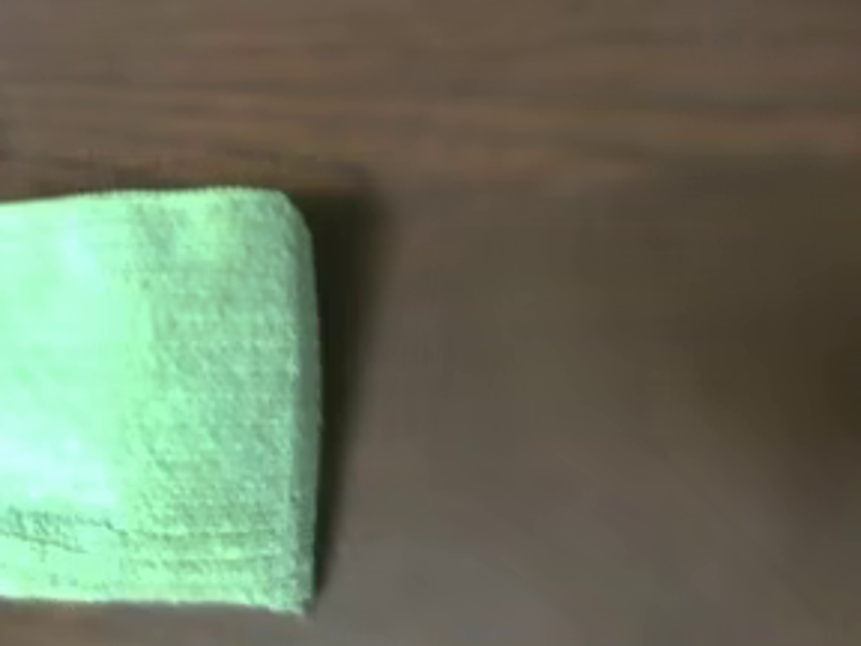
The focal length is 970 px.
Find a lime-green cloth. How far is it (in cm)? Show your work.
Pixel: (58, 360)
Endpoints: (46, 201), (46, 596)
Size in the image = 596 - 201 = 395 px
Physical size ~ 11.6 cm
Distance = focal length * physical size / size in the image = 970 * 11.6 / 395 = 28.5 cm
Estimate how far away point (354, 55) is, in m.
0.36
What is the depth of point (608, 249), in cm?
30.9
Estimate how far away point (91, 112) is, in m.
0.38
